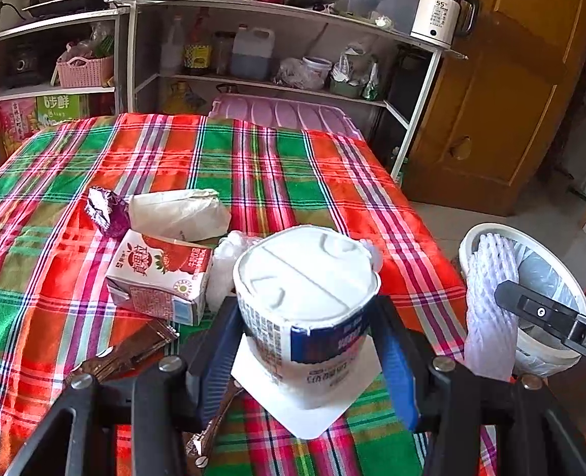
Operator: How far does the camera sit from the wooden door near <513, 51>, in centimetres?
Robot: 87.9 centimetres
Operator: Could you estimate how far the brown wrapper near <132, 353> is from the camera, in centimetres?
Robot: 17.9 centimetres
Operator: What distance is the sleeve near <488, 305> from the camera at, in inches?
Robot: 7.0 inches
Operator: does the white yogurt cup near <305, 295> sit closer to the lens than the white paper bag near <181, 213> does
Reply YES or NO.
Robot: YES
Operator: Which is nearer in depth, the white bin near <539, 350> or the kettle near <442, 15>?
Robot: the white bin
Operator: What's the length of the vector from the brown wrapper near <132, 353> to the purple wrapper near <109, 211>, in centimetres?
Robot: 11.8 centimetres
